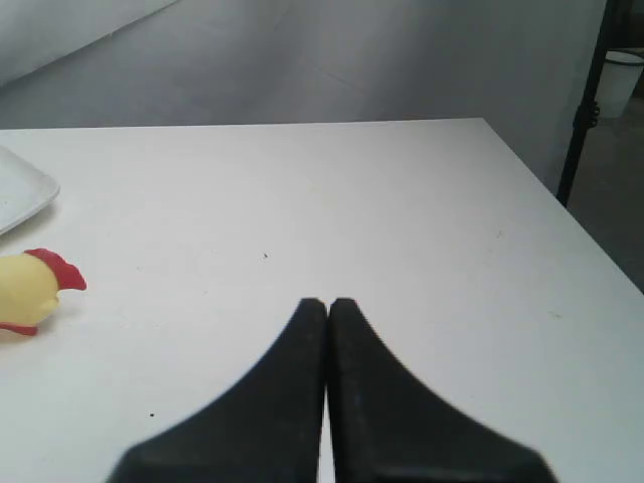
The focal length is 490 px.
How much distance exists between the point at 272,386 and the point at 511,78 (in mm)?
878

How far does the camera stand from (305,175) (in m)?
0.55

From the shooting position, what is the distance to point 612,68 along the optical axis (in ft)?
8.51

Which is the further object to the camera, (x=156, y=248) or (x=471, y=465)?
(x=156, y=248)

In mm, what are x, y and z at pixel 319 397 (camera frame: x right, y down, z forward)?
(0, 28, 77)

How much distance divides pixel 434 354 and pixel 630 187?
207.1cm

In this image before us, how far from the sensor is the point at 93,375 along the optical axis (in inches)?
12.85

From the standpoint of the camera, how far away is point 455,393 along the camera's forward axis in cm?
32.0

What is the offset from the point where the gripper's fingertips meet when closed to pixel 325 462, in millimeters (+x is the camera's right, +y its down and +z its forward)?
(1, 100, 157)

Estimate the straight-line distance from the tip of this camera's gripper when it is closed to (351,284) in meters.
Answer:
0.28

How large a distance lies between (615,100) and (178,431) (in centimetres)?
314.3

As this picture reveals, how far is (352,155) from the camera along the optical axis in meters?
0.59

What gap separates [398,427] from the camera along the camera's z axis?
0.06m

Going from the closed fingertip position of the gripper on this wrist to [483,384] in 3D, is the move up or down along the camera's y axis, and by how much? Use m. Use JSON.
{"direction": "down", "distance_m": 0.074}

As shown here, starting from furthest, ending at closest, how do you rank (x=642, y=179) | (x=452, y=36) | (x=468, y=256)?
(x=642, y=179)
(x=452, y=36)
(x=468, y=256)

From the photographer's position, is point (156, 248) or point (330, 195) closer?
point (156, 248)

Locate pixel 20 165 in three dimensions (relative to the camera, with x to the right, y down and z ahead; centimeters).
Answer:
(-31.3, -5.8, 52.3)

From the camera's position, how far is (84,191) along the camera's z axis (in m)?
0.51

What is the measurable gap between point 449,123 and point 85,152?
463 mm

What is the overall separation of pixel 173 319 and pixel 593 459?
284 mm

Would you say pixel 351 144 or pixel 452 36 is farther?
pixel 452 36

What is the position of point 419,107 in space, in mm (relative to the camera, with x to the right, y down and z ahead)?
(172, -199, 872)

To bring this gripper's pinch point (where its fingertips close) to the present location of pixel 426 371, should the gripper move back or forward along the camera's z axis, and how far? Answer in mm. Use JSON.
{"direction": "forward", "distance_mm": 214}

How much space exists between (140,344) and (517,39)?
29.37 inches

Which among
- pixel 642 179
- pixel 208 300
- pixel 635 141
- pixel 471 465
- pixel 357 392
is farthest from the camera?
pixel 635 141

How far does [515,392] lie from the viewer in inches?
12.65

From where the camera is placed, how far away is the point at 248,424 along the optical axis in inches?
2.50
